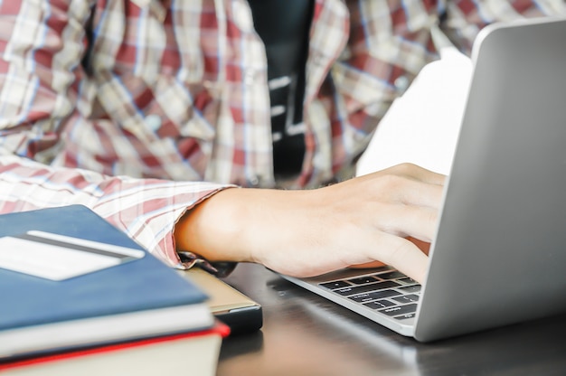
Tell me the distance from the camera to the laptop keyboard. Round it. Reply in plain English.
The z-distance from the camera to the laptop keyboard is 0.92 meters.
